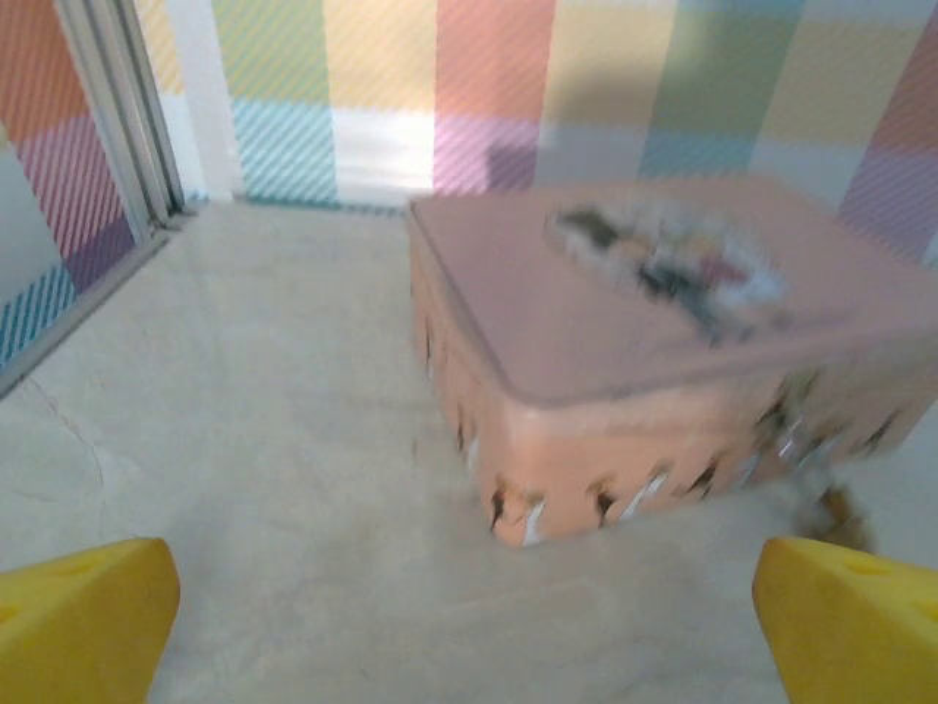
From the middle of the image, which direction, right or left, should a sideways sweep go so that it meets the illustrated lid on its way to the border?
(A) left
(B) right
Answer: (B) right
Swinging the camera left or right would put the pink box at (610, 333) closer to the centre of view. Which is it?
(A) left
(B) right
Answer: (B) right
